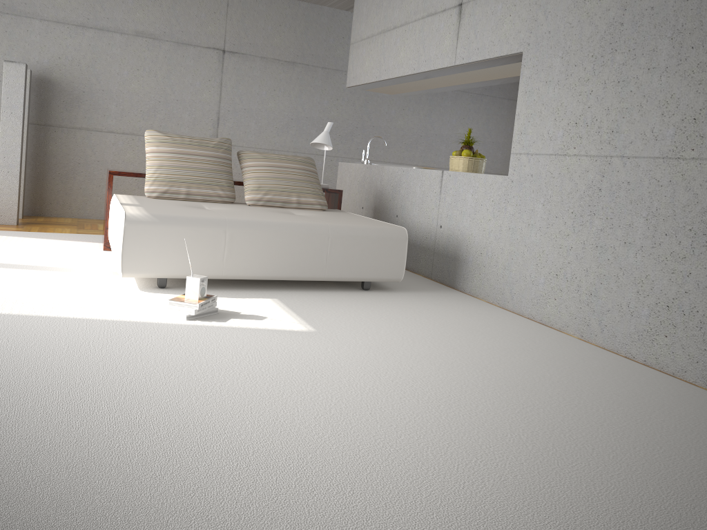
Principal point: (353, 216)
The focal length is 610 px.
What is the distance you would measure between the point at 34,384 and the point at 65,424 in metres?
0.41

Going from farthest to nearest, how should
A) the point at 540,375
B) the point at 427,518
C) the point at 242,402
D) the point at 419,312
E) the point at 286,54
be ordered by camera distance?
the point at 286,54 → the point at 419,312 → the point at 540,375 → the point at 242,402 → the point at 427,518

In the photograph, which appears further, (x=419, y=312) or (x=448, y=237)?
(x=448, y=237)

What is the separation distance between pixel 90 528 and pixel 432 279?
14.3 ft

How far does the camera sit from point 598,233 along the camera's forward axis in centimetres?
388

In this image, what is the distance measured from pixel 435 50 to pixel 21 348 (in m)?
4.42

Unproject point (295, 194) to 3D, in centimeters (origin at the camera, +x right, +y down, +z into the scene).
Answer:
(-53, -20, 565)

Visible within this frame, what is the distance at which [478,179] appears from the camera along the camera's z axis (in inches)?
200

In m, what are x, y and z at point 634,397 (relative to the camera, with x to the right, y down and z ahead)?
(1.35, 0.87, 2.92)

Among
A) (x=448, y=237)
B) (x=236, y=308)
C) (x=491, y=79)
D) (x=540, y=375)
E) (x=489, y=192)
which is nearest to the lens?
(x=540, y=375)

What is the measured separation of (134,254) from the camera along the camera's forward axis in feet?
13.2

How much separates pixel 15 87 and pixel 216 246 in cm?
359

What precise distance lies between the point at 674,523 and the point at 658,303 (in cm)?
186

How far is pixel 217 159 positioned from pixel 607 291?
11.4 feet

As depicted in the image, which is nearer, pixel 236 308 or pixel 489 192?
pixel 236 308

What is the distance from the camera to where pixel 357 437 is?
2175 millimetres

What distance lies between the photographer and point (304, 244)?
448cm

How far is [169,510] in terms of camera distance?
162cm

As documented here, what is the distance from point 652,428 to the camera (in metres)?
2.55

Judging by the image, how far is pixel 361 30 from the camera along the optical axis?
7.46 metres

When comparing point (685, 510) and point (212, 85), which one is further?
point (212, 85)

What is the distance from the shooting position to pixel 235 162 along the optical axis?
822 cm

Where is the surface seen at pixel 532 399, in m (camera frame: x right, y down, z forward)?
(0.80, 0.83, 2.74)
